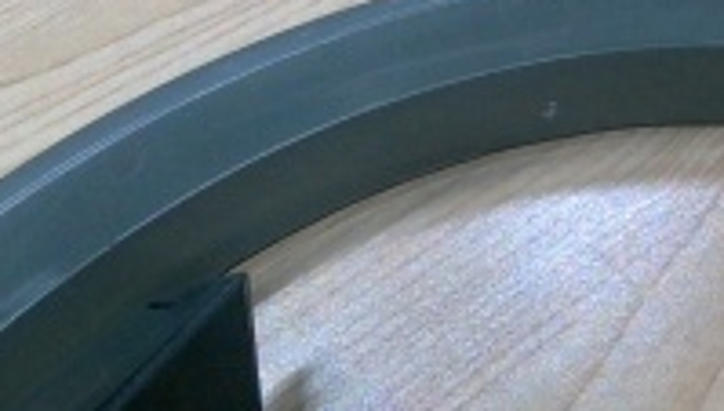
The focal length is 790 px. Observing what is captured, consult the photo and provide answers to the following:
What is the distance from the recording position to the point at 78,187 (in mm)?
104

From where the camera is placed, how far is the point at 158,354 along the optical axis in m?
0.076

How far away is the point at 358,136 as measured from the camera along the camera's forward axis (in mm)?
111

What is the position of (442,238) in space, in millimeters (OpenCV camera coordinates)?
(12, 5, 115)

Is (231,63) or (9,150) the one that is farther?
(9,150)

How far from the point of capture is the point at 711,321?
0.101m

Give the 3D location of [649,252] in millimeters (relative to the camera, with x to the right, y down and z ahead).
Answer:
(41, 6, 108)

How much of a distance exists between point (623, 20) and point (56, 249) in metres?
0.079

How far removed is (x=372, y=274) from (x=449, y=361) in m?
0.017

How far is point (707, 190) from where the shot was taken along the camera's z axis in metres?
0.112

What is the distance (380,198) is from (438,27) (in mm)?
26

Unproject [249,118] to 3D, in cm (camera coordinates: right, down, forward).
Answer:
(-1.4, -1.1, 10.8)

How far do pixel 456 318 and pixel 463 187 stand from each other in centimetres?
2.2

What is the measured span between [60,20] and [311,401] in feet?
0.276

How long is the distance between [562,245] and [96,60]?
83 mm

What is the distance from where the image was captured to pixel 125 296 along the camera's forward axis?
3.81 inches

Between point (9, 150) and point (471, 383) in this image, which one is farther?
point (9, 150)

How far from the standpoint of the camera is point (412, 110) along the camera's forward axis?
4.37 inches

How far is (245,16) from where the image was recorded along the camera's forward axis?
0.144m

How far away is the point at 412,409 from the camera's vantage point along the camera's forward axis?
0.332ft
